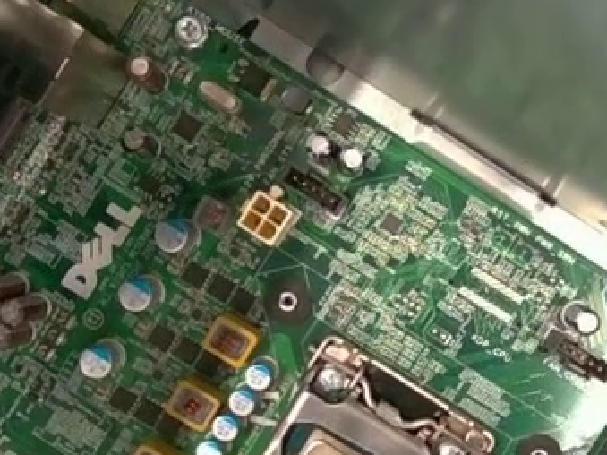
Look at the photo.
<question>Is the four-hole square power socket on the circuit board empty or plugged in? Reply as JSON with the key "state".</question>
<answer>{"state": "empty"}</answer>
<question>Quick one: the spot at x=604, y=103 nearer the lens than the spot at x=401, y=94? (Y/N)</question>
<answer>Y</answer>
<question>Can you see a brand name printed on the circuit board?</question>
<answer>Yes, the name DELL is printed on it.</answer>
<question>Could you estimate how far the spot at x=165, y=291 is from the camera? I need it in cm. Digits only.</question>
<answer>18.4</answer>
<question>Need the farther of the spot at x=584, y=126 and the green board at x=65, y=423 from the camera.</question>
<answer>green board at x=65, y=423</answer>
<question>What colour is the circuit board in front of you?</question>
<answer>The circuit board is green.</answer>
